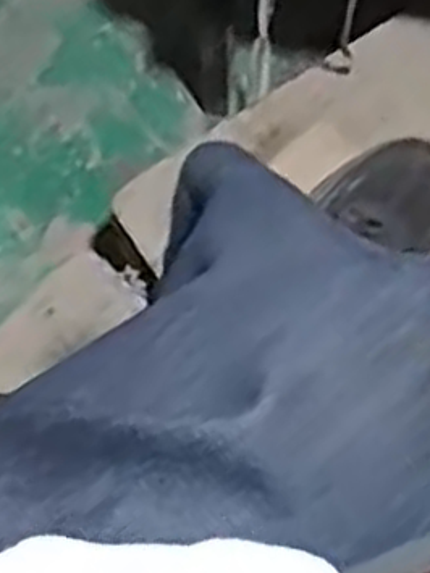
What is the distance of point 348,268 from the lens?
35.4cm

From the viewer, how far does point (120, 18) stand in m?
1.328

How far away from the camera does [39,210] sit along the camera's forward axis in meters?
1.246

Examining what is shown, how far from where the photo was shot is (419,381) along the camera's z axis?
34.0 cm

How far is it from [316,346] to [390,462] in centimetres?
4.3

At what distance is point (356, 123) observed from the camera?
106.3 centimetres

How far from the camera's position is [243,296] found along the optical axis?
0.352 metres

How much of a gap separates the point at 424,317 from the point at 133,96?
3.224 ft

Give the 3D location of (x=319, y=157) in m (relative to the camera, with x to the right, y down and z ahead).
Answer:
(0.091, -0.113, 0.940)

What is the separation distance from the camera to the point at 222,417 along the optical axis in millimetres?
315

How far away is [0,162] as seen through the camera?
1270 millimetres

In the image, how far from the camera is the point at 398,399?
33.6cm

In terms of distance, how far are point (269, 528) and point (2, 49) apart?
1092 mm

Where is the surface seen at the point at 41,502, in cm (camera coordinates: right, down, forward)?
(-5.2, 6.5, 32.8)

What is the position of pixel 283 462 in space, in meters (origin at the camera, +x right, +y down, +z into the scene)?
(0.020, 0.052, 0.318)
